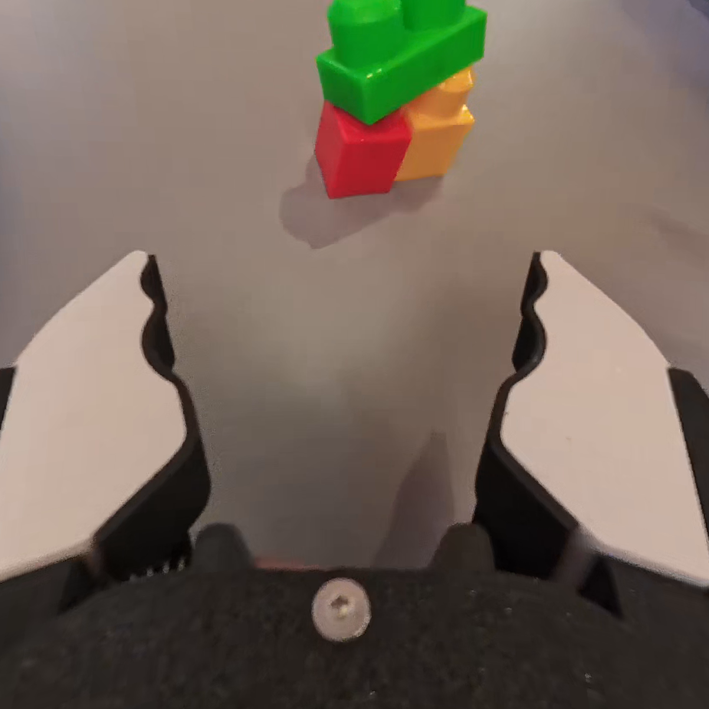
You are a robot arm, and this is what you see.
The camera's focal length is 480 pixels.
farther one between point 137,469 and point 478,341 - Point 478,341.
range point 478,341 to point 554,349 - 12.0 centimeters.
point 122,478 z-depth - 6.9 centimeters.
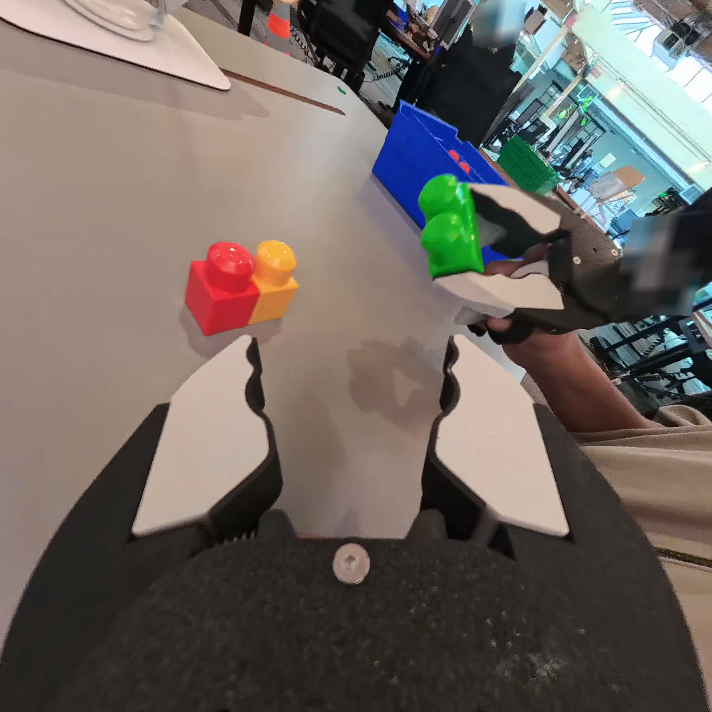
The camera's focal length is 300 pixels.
farther one between point 321,298 and point 216,27 - Point 216,27.
range point 137,64 to point 321,298 - 33.2 centimeters.
point 444,106 z-depth - 194.9 centimeters.
